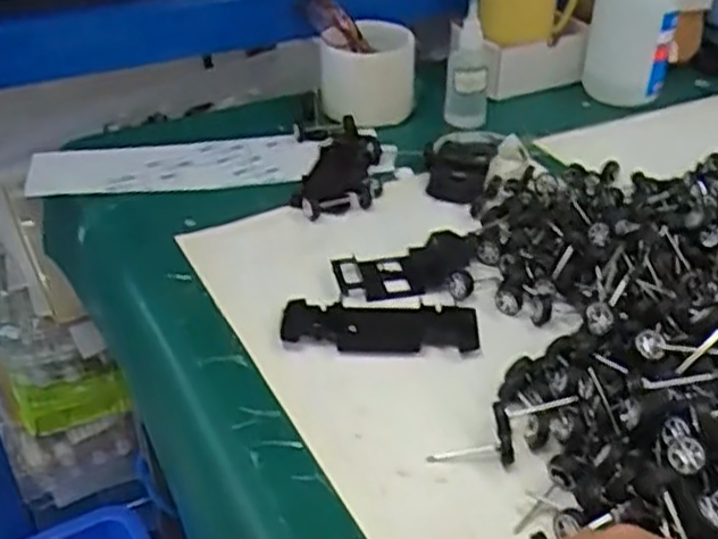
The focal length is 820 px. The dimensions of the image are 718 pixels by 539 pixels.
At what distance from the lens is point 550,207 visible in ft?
2.05

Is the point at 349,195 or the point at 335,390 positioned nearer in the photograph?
the point at 335,390

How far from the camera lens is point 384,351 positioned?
1.703 feet

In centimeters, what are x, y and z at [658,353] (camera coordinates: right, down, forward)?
(16.9, 4.7, 45.8)

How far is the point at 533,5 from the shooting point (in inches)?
32.03

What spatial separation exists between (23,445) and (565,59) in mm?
742

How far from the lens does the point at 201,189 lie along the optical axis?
2.277 feet

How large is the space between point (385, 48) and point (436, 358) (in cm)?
35.6

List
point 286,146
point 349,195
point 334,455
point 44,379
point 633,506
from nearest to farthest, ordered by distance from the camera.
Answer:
point 633,506 < point 334,455 < point 349,195 < point 286,146 < point 44,379

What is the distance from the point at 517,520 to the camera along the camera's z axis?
16.35 inches

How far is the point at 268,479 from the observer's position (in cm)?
44.8

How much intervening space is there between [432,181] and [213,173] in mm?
189

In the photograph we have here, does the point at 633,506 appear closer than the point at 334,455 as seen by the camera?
Yes

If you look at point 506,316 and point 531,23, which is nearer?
point 506,316

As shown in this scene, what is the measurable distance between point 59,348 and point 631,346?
636mm

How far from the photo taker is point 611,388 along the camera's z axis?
1.445 feet

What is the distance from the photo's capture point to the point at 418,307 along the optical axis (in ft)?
1.81

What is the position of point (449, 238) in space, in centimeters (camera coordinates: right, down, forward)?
(6.6, -2.3, 60.0)

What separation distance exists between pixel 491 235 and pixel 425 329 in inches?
4.32

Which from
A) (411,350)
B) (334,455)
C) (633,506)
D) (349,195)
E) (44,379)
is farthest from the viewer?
(44,379)

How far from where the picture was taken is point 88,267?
729mm

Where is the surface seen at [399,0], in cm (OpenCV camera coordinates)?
(4.3, -28.4, 87.2)

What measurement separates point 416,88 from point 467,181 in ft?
0.52
